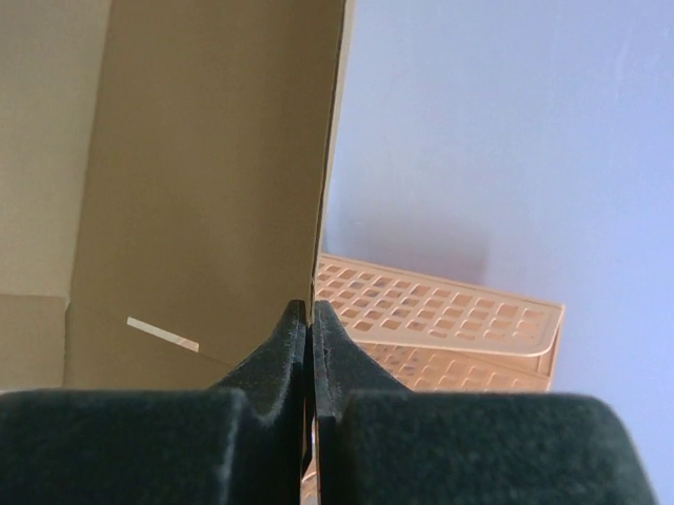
At what distance from the camera does the point at (162, 477) appear?
Answer:
The point at (162, 477) sits about 3 centimetres away.
What depth does the camera see the point at (567, 104) at?
Answer:
I'd estimate 39 centimetres.
From the viewpoint of this shot, is the point at (189, 363) under 50 centimetres away?
Answer:
yes
From where this photo was taken, how far away is the point at (433, 195)?
Answer:
Its depth is about 50 centimetres.
Using depth, how far is the point at (189, 363) from the point at (463, 158)?
Answer:
Around 35 centimetres, point to point.
I want the one farther from the camera, the point at (239, 166) or the point at (463, 158).
Answer:
That would be the point at (463, 158).
What's the camera depth reading for the point at (464, 203)?
Answer:
Close to 48 centimetres.
